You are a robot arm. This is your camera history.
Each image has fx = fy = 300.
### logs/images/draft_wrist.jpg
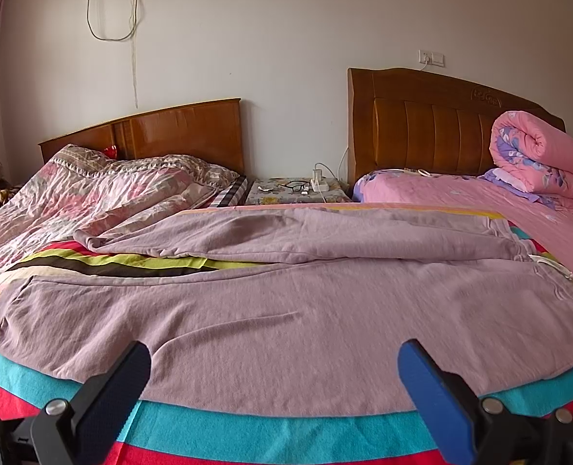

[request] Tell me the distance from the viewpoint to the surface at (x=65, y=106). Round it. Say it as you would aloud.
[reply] five feet
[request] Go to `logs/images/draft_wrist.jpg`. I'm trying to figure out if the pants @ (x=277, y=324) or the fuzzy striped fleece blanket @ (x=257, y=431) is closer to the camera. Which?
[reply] the fuzzy striped fleece blanket
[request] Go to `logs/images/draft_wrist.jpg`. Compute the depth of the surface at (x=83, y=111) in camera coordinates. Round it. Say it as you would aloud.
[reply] five feet
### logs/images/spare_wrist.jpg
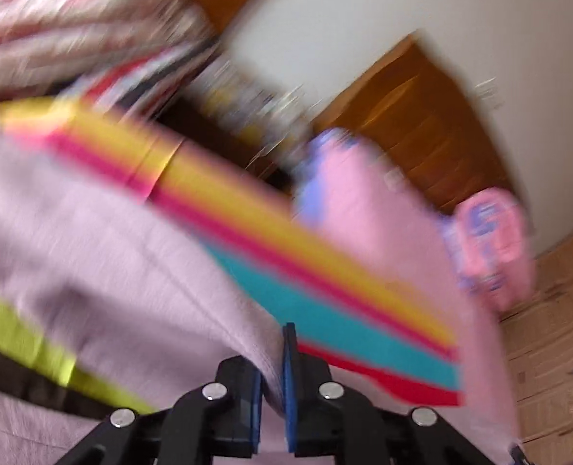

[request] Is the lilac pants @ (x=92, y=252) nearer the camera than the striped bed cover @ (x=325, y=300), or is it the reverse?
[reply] the lilac pants
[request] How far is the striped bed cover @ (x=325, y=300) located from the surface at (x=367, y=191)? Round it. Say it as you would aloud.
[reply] two feet
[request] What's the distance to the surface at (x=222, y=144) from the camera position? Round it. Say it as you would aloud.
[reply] four feet
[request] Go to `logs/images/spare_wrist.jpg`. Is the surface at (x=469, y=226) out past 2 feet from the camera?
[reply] yes
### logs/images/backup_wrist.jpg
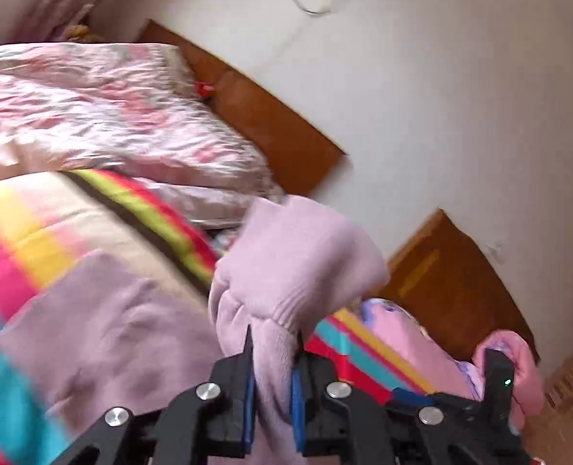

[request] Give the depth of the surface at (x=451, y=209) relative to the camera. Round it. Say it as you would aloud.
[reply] five feet
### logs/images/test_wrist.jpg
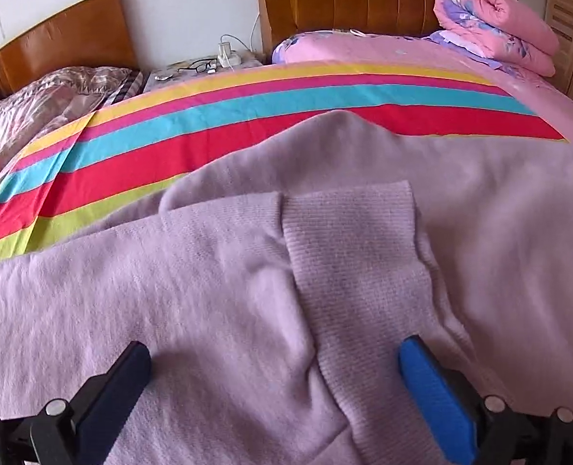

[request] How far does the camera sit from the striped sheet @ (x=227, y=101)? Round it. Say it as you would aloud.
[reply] one foot
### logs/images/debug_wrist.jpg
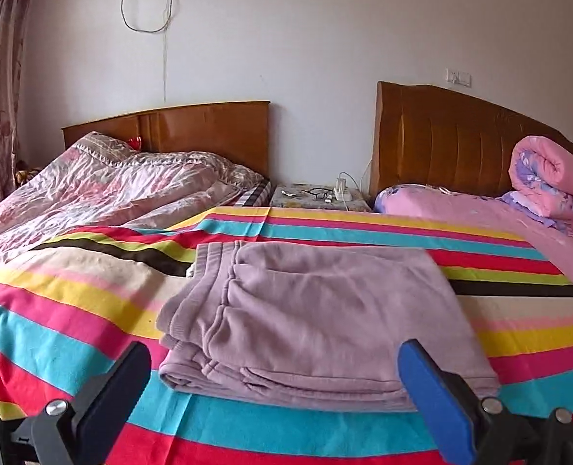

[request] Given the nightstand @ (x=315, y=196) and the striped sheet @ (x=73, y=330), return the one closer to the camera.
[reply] the striped sheet
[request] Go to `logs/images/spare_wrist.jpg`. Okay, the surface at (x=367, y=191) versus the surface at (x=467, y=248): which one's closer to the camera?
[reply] the surface at (x=367, y=191)
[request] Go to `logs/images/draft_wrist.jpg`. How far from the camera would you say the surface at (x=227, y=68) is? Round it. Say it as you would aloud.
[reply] five feet
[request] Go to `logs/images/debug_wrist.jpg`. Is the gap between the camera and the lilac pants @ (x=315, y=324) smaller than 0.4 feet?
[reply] no
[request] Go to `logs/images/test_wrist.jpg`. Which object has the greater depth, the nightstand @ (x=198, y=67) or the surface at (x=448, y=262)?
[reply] the nightstand @ (x=198, y=67)
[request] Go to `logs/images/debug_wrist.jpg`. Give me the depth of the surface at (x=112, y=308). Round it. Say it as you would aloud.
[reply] one foot
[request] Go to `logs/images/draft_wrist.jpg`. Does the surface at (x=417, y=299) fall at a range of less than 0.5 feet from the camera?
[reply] no
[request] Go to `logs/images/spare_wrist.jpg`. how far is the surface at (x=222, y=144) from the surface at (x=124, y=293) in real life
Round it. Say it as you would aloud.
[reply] three feet
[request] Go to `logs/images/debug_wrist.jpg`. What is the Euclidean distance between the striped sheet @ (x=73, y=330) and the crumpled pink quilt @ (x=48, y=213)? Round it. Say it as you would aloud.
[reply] four feet
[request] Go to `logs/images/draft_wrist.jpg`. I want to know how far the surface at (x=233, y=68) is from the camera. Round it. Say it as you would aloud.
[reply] five feet
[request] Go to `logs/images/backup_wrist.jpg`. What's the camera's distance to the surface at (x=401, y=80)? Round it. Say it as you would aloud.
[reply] five feet
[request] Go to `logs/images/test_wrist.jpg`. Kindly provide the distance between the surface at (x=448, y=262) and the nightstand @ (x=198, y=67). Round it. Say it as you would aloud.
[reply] four feet
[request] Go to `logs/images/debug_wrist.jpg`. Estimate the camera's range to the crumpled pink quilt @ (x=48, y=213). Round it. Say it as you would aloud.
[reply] four feet
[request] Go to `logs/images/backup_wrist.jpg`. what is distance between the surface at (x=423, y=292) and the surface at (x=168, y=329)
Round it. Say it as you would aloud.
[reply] five feet
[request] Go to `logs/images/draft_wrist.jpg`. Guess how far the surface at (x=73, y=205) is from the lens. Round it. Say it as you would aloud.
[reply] four feet
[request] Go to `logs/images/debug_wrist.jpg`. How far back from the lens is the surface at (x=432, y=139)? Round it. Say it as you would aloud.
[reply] five feet
